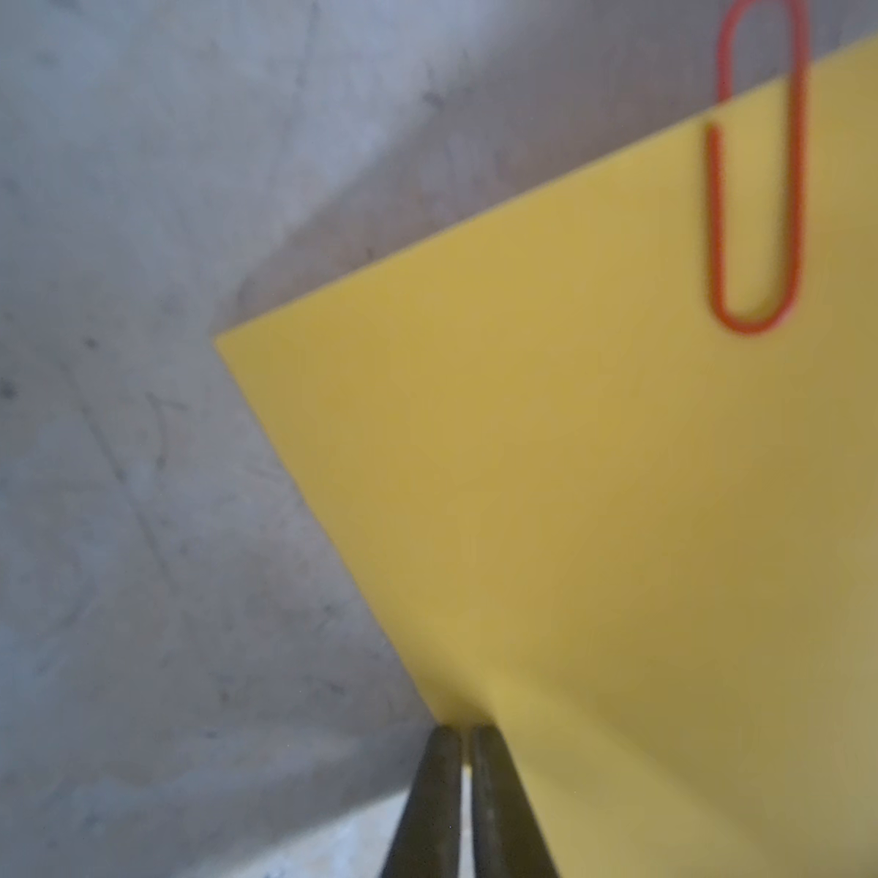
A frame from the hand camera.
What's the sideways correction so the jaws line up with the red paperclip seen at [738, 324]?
right by 46 millimeters
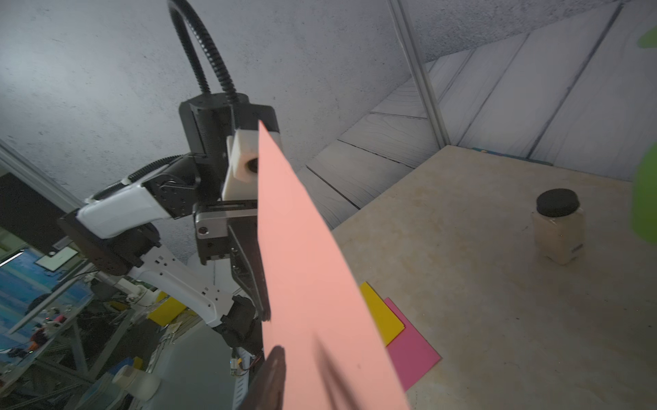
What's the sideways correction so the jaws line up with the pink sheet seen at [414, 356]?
right by 143 millimeters
